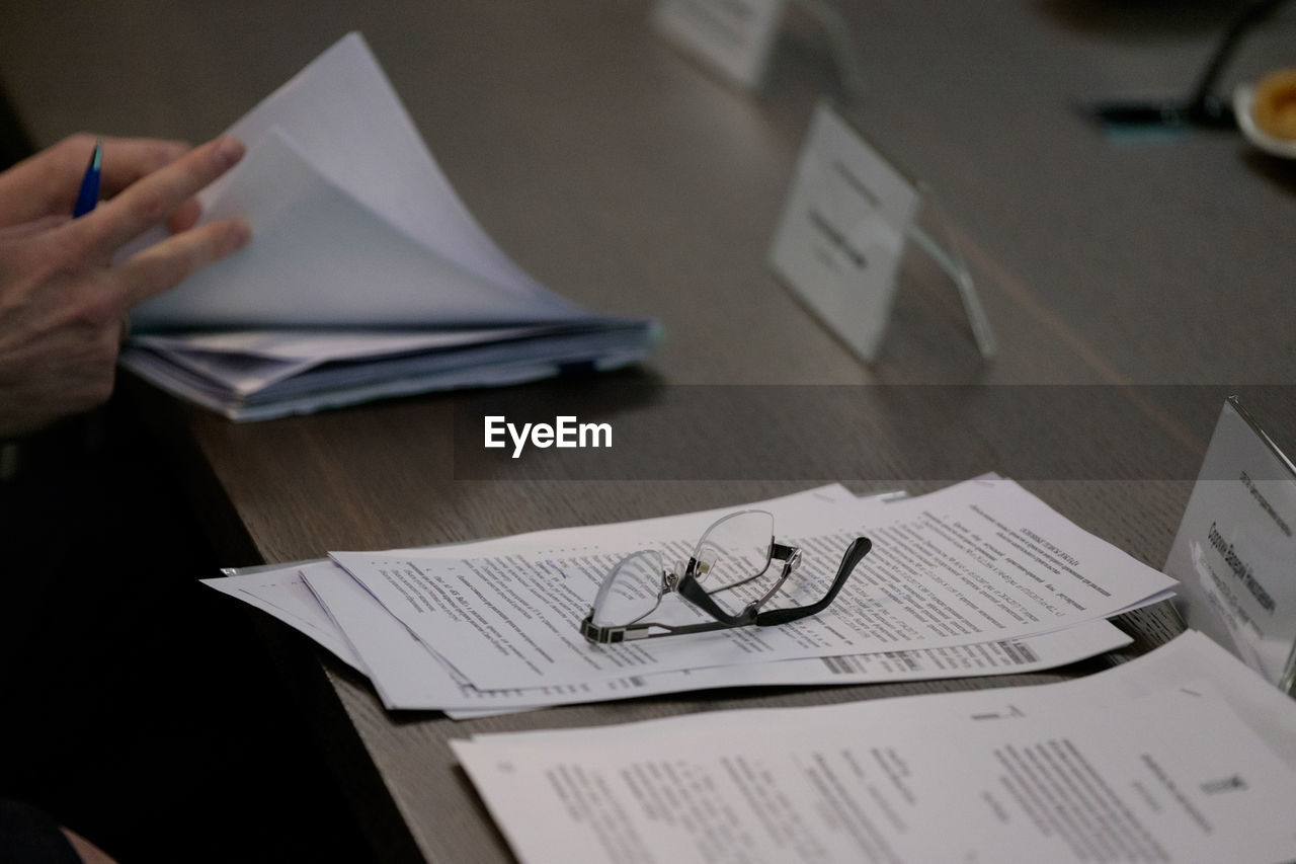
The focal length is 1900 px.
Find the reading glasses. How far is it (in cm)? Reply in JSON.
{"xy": [711, 582], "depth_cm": 73.5}
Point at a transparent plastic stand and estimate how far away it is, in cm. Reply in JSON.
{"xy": [861, 235], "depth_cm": 95.8}
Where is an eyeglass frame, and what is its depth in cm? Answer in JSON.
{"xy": [713, 608], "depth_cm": 69.1}
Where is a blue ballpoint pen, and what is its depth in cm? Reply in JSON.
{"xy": [89, 183], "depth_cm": 86.2}
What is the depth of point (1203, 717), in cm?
67.0
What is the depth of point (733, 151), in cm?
118.2
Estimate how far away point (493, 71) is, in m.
1.290
